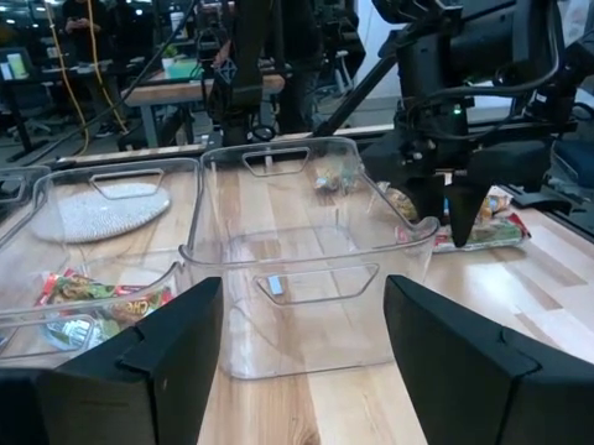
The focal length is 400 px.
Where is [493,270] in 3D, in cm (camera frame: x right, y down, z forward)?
(19.1, 4.7, 40.4)

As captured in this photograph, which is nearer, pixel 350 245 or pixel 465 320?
pixel 465 320

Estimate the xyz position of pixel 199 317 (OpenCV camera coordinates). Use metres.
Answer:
(-0.020, 0.019, 0.080)

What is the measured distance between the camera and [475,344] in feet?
0.23

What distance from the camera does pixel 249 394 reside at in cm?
27.7

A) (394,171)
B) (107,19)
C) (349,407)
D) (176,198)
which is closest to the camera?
(349,407)

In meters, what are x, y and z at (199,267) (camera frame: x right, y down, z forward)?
(-0.057, 0.026, 0.232)

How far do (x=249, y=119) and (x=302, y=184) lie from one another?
0.16 metres

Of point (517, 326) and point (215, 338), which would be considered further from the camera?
point (517, 326)

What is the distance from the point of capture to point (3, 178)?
63.1cm

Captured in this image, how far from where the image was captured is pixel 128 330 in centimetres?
7.1

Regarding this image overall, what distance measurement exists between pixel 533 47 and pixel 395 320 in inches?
11.86

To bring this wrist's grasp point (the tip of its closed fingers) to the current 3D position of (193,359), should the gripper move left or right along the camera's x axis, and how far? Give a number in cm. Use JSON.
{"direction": "left", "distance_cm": 2.3}

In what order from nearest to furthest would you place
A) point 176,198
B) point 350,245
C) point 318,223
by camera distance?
point 350,245
point 318,223
point 176,198

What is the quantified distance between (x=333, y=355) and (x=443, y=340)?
0.22 metres

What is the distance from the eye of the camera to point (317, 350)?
0.28m

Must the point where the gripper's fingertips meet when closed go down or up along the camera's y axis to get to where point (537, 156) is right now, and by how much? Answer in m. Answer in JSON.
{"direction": "up", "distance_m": 0.074}

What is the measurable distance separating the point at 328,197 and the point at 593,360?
14.19 inches

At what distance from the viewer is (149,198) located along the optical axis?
61.0cm

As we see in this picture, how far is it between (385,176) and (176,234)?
27.4 cm

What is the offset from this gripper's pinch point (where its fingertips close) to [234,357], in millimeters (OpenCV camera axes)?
(-47, 76, 171)

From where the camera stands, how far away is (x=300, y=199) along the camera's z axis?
1.916 feet

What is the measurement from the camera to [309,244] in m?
0.47

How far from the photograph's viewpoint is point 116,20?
3.36 metres

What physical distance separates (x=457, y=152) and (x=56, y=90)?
424.3 centimetres

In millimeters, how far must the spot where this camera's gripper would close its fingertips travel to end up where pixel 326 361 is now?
199

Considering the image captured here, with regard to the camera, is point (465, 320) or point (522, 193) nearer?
point (465, 320)
